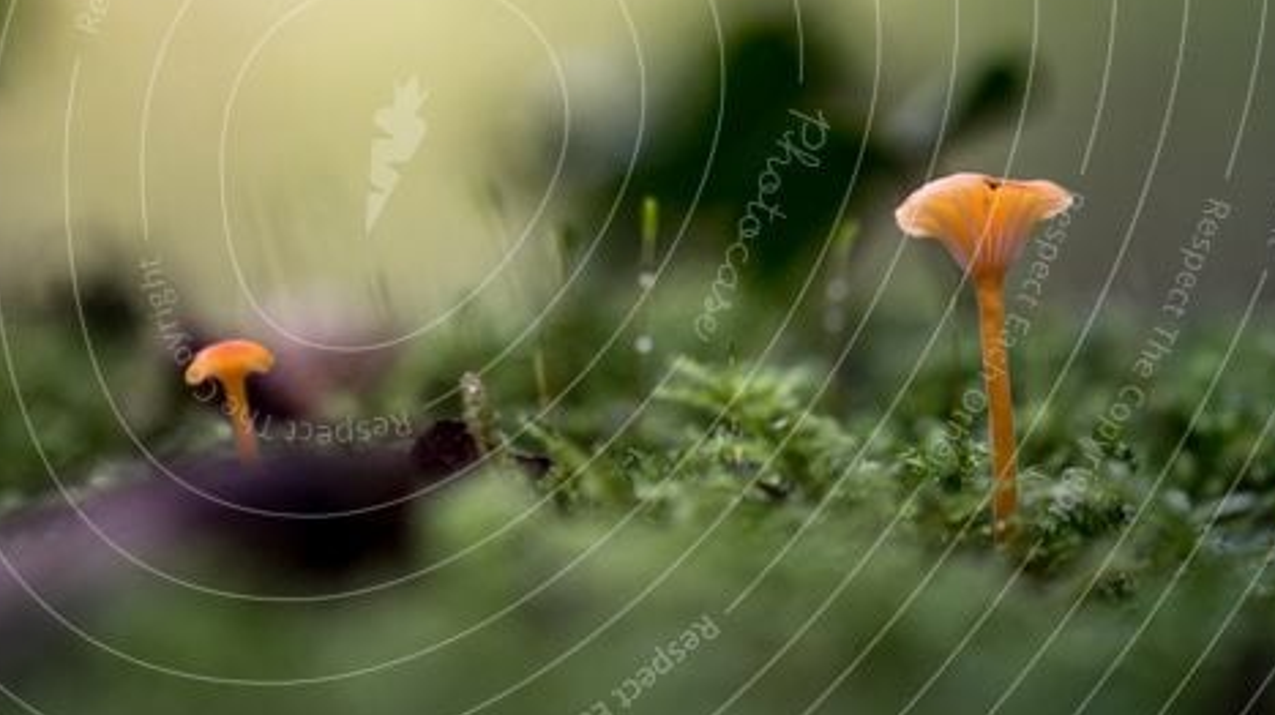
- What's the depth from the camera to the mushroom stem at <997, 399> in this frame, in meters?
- Close to 0.129 meters.
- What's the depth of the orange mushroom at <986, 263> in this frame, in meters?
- Close to 0.127 meters.
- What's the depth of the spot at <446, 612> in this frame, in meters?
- Close to 0.135 meters.
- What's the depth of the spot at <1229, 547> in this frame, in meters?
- Close to 0.130 meters.
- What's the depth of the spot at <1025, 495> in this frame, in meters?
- Close to 0.131 meters.
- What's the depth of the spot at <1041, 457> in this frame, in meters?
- Close to 0.133 meters.
